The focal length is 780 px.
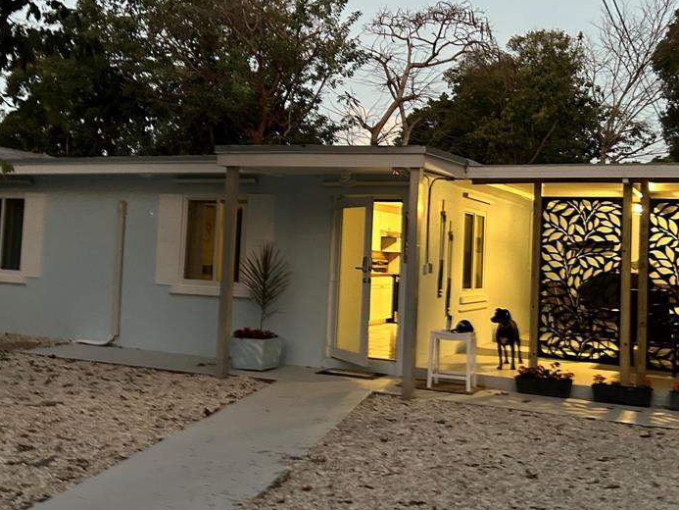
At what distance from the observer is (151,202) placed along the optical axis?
385 inches

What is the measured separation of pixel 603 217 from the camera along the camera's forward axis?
25.2 ft

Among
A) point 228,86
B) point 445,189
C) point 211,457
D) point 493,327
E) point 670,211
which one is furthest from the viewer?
point 228,86

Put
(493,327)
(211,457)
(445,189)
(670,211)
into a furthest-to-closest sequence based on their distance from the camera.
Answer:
1. (493,327)
2. (445,189)
3. (670,211)
4. (211,457)

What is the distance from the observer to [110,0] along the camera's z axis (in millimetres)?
18866

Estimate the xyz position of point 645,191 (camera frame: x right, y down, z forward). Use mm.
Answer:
(2988, -615, 7354)

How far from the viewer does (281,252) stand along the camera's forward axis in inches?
354

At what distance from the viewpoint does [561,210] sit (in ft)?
25.7

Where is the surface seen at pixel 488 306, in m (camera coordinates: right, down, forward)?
(2.08, 0.72, 10.73)

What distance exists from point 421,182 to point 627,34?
13694 mm

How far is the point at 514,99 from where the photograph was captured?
17.2m

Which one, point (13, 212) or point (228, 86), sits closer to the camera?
point (13, 212)

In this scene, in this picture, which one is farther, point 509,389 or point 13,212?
point 13,212

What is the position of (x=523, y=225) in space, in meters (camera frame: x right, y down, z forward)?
(2.87, -0.46, 11.89)

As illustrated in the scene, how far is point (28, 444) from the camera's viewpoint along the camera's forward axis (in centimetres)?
537

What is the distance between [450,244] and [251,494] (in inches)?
203

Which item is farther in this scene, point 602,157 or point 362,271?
point 602,157

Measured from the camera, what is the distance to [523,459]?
5376 millimetres

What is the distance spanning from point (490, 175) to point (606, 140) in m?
11.8

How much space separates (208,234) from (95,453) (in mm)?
4547

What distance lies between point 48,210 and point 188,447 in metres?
6.04

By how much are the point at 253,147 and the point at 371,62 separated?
11469mm

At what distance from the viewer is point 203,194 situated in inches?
371
